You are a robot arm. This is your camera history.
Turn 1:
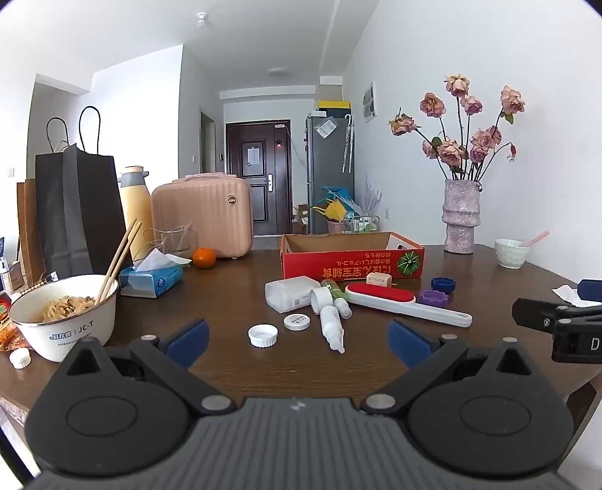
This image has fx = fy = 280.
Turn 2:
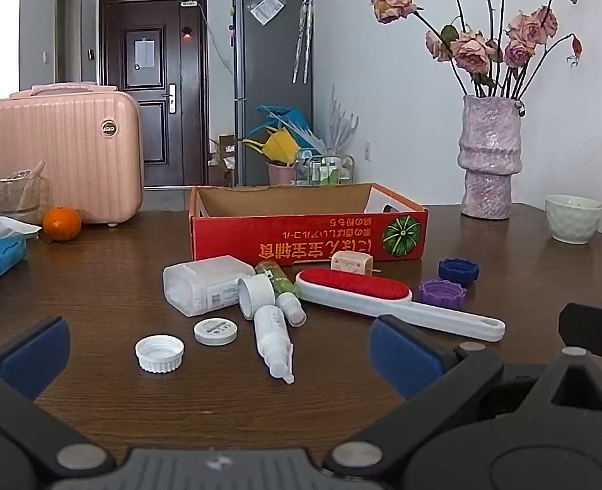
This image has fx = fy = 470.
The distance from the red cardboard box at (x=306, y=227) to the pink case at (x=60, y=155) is 44.6 cm.
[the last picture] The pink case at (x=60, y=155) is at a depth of 72.1 cm.
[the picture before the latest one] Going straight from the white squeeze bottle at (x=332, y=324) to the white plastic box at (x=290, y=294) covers 11.1 cm.
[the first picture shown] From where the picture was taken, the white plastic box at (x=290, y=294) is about 47.6 cm away.
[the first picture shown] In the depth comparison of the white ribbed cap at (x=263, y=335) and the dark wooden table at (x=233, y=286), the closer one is the white ribbed cap.
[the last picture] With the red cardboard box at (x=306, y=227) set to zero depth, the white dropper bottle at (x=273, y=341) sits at -22.3 cm.
